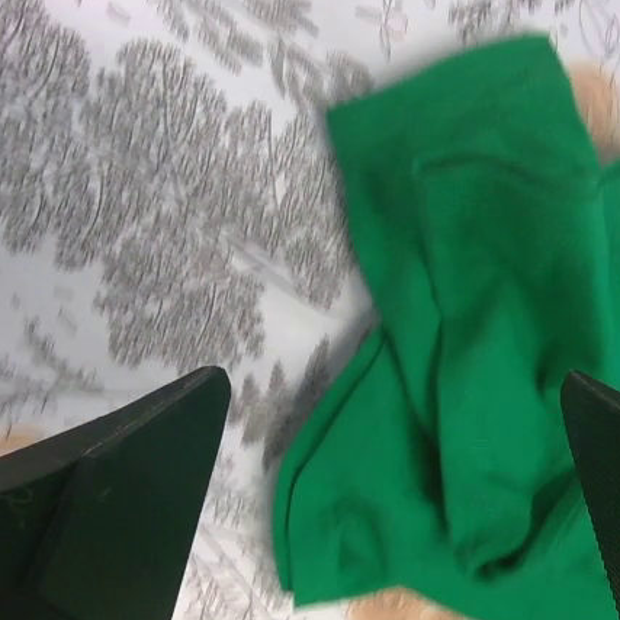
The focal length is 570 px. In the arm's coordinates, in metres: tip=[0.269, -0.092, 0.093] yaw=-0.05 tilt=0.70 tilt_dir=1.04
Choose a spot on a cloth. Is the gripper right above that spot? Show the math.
Cloth: pixel (520, 262)
Spot straight below the gripper: (317, 310)
Offset right in the picture ≈ 0.067 m
Offset up in the picture ≈ 0.021 m
Picture right, in the arm's axes = (cos(yaw), sin(yaw)) = (cos(-0.05), sin(-0.05)) = (0.999, -0.050)
Picture up, in the arm's axes = (-sin(yaw), cos(yaw)) = (0.050, 0.999)
Move = offset right × picture right + offset up × picture up = 0.067 × (0.999, -0.050) + 0.021 × (0.050, 0.999) = (0.068, 0.018) m
Target = tip + move = (0.269, -0.092) + (0.068, 0.018) = (0.337, -0.074) m
Distance to move = √(0.068² + 0.018²) = 0.070 m
Lined up (within 0.02 m)? 0.070 ≥ 0.02, so no
